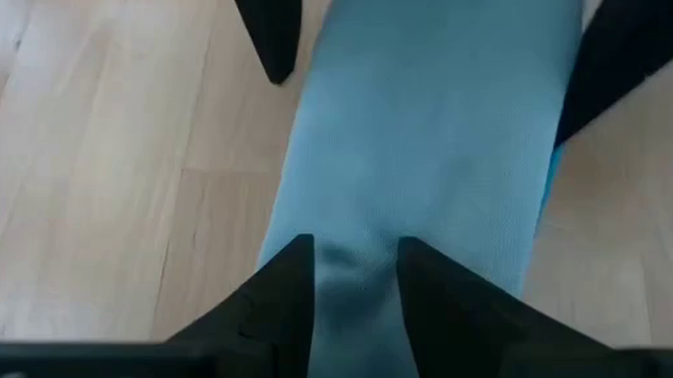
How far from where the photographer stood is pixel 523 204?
11.1 cm

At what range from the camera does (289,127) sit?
0.15 metres

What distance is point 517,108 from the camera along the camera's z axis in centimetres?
11.7

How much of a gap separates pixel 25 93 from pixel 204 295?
0.409ft

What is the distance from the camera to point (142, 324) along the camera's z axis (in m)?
0.14

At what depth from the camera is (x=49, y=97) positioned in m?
0.17

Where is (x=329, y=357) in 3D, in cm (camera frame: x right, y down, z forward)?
(-0.2, 4.3, 11.0)

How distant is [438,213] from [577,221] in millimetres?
41

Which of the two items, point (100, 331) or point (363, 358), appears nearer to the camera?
point (363, 358)

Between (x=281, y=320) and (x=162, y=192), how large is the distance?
102 mm

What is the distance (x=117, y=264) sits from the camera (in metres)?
0.14

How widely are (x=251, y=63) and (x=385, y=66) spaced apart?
2.24 inches

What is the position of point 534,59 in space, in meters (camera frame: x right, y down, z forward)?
(0.055, -0.036, 0.118)

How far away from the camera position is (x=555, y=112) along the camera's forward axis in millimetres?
114

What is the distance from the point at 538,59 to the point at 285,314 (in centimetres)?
9.9

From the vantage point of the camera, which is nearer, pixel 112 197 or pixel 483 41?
pixel 483 41

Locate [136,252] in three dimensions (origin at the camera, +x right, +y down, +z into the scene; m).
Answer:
(-0.068, 0.022, 0.143)

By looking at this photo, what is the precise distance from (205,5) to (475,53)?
0.11m

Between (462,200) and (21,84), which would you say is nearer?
(462,200)

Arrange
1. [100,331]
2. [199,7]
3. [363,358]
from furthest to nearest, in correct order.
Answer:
[199,7] → [100,331] → [363,358]

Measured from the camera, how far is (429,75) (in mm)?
124

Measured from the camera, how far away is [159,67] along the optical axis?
0.544 feet

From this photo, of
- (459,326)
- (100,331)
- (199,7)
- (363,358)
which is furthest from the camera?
(199,7)
